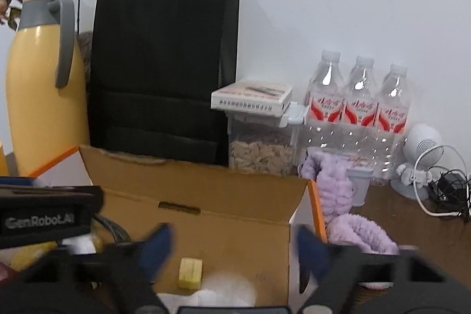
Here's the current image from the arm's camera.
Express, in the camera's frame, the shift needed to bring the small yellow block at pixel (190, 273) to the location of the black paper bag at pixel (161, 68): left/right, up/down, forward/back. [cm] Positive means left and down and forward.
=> [7.4, -25.4, 17.3]
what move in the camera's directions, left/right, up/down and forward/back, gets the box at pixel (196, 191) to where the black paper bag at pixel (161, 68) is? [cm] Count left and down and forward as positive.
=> [6.7, -18.6, 6.8]
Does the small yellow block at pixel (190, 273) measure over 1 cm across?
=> Yes.
